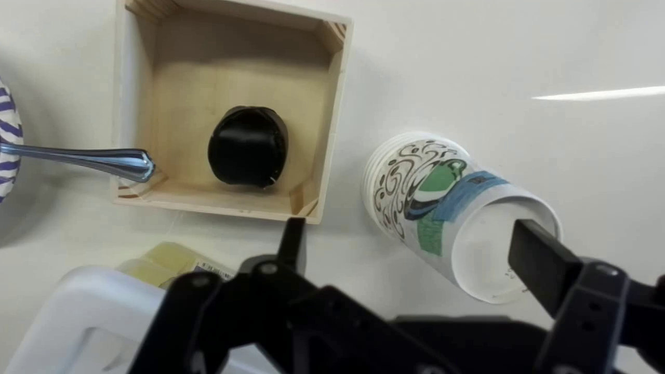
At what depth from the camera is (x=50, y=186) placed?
0.937 feet

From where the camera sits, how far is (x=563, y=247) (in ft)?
0.429

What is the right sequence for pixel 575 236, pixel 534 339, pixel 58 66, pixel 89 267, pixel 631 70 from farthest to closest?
pixel 575 236, pixel 631 70, pixel 58 66, pixel 89 267, pixel 534 339

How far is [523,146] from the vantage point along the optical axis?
329 mm

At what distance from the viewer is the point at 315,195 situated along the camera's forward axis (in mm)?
269

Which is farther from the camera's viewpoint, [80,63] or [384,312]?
[384,312]

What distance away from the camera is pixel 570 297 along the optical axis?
9.5 cm

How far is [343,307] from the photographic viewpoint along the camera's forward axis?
91 mm

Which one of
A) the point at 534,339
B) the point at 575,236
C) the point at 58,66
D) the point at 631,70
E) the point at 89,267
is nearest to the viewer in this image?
the point at 534,339

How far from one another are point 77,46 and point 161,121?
0.238ft

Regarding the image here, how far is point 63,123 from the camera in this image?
0.906ft

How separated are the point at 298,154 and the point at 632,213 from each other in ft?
1.051

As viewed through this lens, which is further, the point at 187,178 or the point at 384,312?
the point at 384,312

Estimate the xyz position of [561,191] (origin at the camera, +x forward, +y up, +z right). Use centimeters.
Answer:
(34.6, -0.3, 20.5)

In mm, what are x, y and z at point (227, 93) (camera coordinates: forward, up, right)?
(284, 71, -81)

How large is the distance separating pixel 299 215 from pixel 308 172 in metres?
0.060

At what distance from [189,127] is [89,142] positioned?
0.073 metres

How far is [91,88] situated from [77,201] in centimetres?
8.7

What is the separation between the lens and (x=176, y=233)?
1.012 ft

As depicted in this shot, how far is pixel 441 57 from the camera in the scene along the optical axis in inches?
11.83

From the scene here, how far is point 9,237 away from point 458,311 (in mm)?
382

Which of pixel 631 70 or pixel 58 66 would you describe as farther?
pixel 631 70

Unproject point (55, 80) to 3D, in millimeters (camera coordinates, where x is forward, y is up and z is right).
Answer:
(269, 76, -197)
